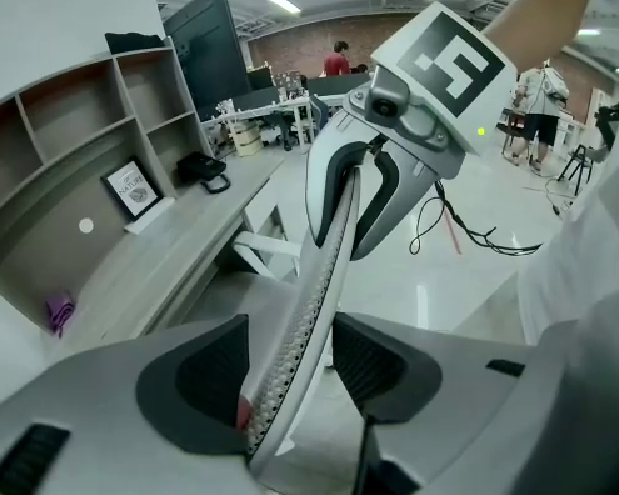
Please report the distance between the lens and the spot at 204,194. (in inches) Looks like 23.5 in.
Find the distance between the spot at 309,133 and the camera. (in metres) Approximately 2.791 m.
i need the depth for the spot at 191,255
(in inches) It's roughly 15.6 in from the lens.
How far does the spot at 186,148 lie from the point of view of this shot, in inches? 26.9 in from the camera.
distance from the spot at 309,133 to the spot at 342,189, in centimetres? Somewhere around 322.3 cm.
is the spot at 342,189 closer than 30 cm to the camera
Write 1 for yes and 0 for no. 1
